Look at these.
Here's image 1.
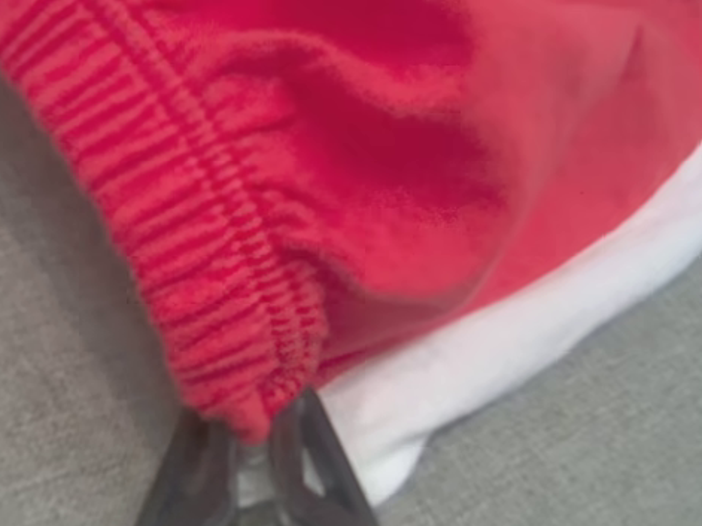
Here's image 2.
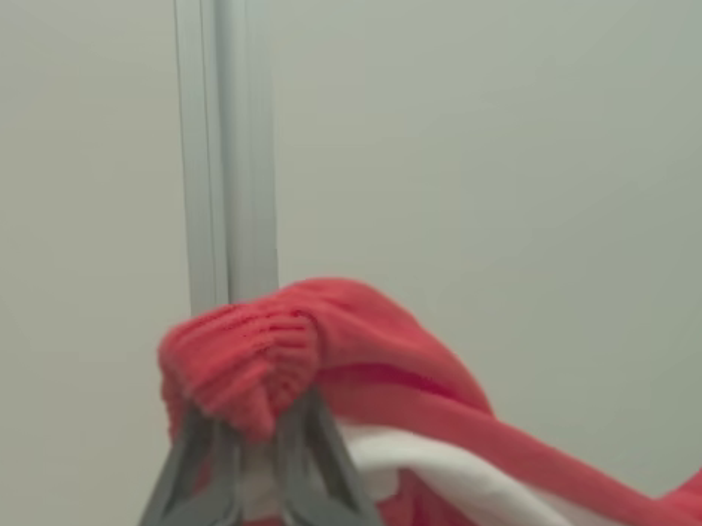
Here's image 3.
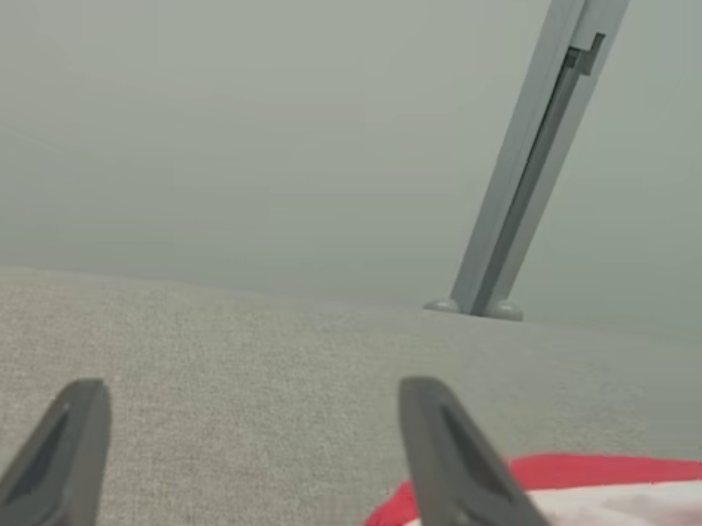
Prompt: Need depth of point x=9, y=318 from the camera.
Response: The estimated depth of point x=9, y=318 from the camera is 319 millimetres.

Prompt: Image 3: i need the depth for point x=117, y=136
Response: Relative to the camera, point x=117, y=136 sits at a depth of 626 millimetres.

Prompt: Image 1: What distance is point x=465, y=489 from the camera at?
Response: Along the camera's viewing axis, point x=465, y=489 is 129 millimetres out.

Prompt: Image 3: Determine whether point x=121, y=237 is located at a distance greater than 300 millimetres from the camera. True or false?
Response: True.

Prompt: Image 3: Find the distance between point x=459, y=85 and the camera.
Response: The z-distance from the camera to point x=459, y=85 is 668 millimetres.

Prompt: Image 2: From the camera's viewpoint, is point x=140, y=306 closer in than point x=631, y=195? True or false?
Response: True.

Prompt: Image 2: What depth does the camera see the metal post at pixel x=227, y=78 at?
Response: Seen from the camera, the metal post at pixel x=227, y=78 lies at a depth of 506 millimetres.

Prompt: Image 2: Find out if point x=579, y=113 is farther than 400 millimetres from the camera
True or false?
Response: True.

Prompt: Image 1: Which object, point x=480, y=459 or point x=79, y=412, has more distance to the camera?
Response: For point x=480, y=459 versus point x=79, y=412, the deeper object is point x=480, y=459.

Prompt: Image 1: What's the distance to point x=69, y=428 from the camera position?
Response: The z-distance from the camera to point x=69, y=428 is 106 millimetres.

